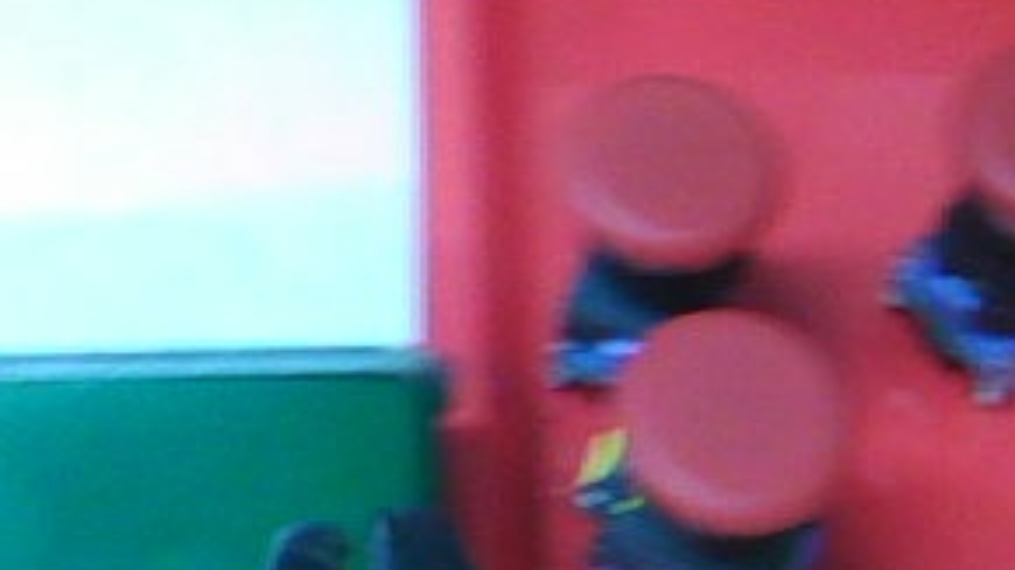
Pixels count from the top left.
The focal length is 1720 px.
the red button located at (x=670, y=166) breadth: 4 cm
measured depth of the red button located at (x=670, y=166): 30 cm
